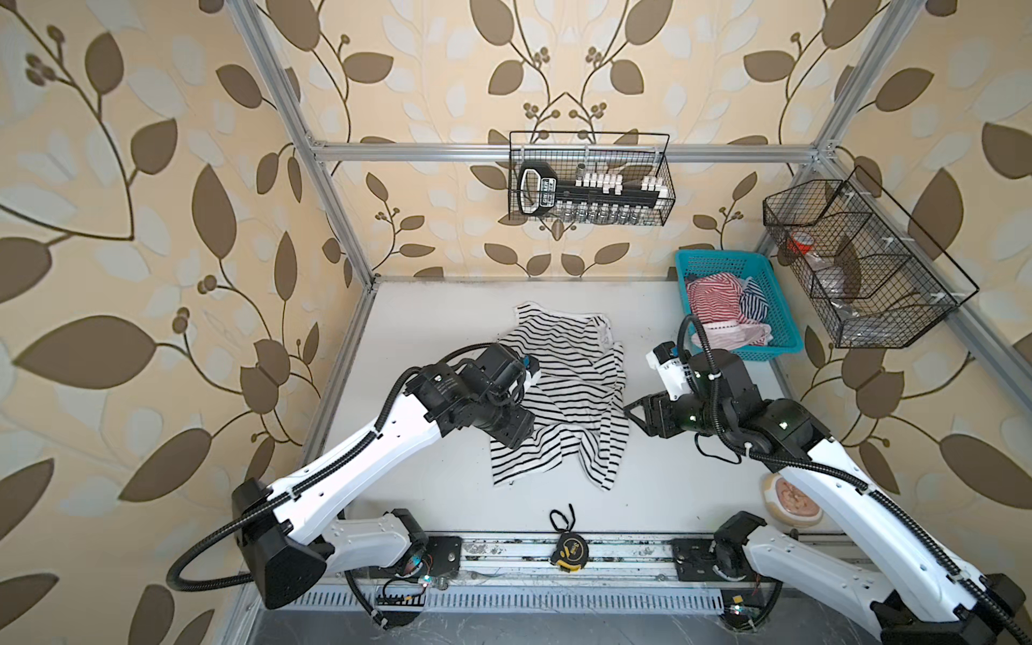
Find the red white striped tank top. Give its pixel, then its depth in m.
(715, 299), 1.073 m
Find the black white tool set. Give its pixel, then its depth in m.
(590, 198), 0.849 m
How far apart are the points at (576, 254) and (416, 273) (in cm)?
50.7
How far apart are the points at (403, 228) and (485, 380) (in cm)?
73.8
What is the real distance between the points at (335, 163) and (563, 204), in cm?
57.9
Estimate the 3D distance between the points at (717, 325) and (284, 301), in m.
0.998
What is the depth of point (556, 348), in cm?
106.0
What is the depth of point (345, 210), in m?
1.093
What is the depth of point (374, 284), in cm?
125.6
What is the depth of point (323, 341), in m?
1.012
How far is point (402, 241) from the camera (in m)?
1.175
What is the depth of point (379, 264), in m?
1.236
